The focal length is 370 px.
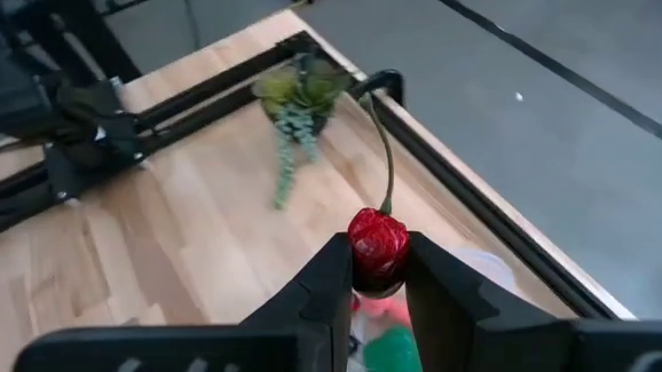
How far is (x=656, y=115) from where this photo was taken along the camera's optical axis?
1551mm

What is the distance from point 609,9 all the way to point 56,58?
2531mm

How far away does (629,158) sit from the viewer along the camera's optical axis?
1.447m

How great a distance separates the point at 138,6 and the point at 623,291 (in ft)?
9.649

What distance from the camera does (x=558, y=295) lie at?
38.1 cm

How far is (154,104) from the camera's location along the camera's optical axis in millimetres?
616

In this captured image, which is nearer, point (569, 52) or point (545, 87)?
point (545, 87)

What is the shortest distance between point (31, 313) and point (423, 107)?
1582mm

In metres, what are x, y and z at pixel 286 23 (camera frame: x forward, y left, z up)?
(0.700, 0.082, 0.305)

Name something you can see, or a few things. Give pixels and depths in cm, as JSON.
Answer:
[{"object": "small red stemmed cherry", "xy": [376, 244], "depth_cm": 9.9}]

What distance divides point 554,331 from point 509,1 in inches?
100.65

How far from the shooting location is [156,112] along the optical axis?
58.5 centimetres

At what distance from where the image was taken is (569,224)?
1.326m

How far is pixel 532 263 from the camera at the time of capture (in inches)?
15.68

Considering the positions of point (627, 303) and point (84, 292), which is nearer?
point (84, 292)

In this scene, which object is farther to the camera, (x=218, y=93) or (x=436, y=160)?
(x=218, y=93)

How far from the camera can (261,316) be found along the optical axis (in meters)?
0.061

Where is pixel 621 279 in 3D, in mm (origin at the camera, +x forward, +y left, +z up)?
(1200, -976, -316)
